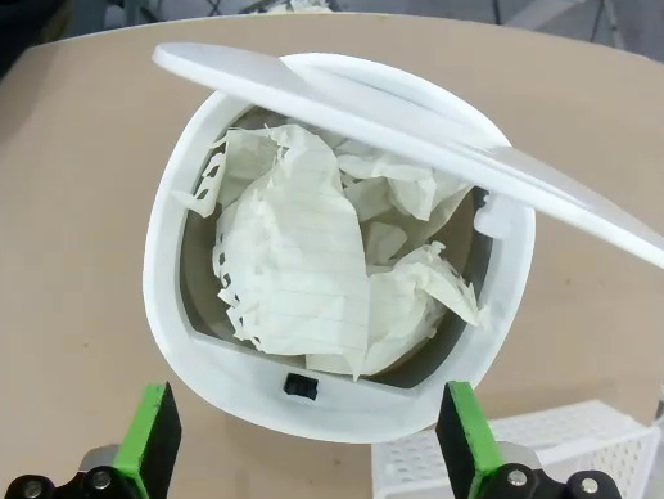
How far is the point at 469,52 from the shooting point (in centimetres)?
27.8

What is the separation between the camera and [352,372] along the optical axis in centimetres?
16.5

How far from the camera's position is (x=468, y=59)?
0.913 ft

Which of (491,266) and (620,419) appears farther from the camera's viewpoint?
(620,419)

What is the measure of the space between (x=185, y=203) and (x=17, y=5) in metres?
0.23

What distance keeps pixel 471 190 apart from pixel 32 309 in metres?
0.28

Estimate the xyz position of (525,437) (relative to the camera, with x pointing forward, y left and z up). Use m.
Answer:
(0.280, -0.132, -0.127)

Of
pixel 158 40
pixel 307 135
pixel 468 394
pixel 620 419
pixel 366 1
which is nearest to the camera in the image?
pixel 468 394

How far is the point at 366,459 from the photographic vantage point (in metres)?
0.31

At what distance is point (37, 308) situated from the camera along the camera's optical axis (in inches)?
10.76

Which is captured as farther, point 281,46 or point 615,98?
point 615,98

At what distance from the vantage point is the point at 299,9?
1.00 metres

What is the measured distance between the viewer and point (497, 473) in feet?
0.29

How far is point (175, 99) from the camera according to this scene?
265 mm

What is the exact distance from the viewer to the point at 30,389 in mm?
281

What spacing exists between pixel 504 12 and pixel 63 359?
131.7 centimetres

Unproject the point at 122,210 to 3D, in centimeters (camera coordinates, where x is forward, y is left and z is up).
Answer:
(27.1, 13.0, 2.6)

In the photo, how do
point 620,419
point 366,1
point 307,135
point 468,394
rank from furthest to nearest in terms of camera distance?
point 366,1
point 620,419
point 307,135
point 468,394

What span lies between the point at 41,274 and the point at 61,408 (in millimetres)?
99

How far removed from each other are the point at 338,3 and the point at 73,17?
2.308 ft

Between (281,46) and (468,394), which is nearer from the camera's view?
(468,394)

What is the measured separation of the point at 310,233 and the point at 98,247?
0.18 m

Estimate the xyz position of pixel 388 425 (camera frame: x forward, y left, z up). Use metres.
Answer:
(0.164, -0.021, -0.065)
